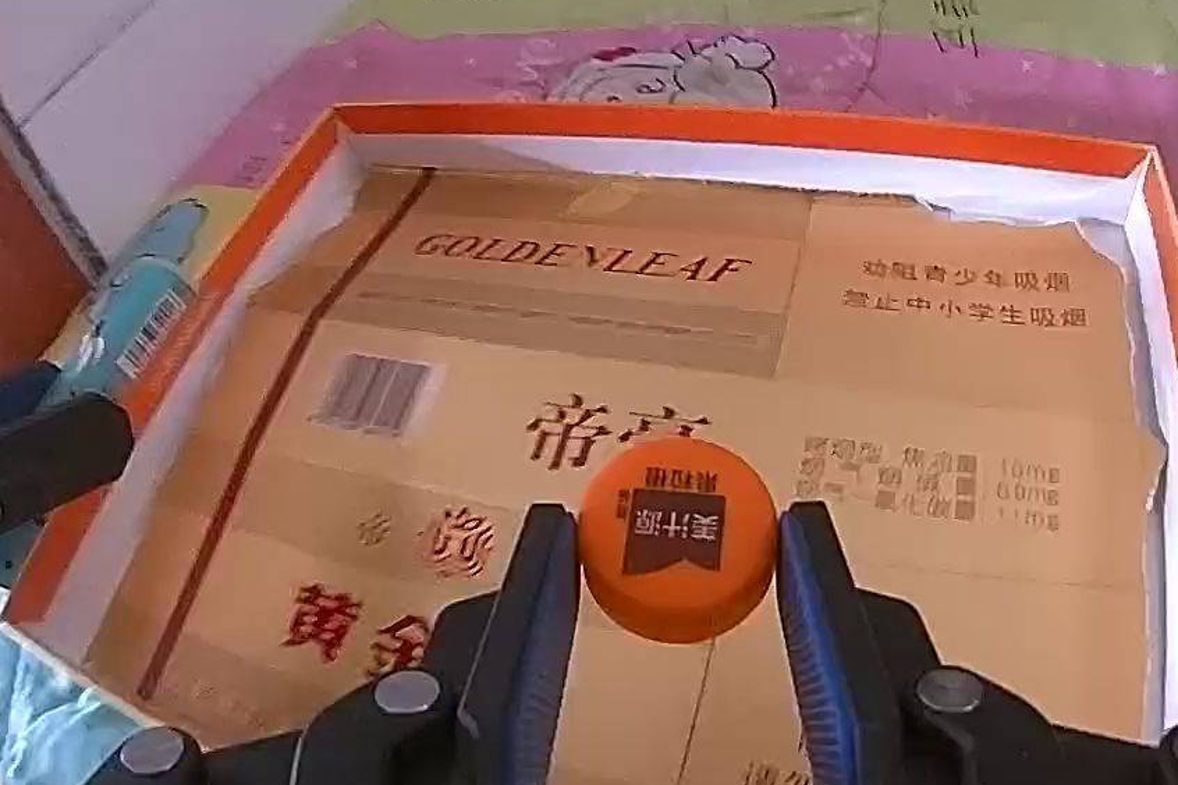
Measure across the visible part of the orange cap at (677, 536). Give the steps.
Actual size: about 3.0 cm
Edges: (677, 437), (677, 642)
Size in pixels = 642 - 437 = 205 px
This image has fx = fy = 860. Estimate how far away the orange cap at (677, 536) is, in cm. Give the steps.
Depth = focal length * actual size / size in pixels = 860 * 3.0 / 205 = 12.6 cm
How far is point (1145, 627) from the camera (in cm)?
17.0
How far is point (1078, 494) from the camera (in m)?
0.194
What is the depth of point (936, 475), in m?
0.204
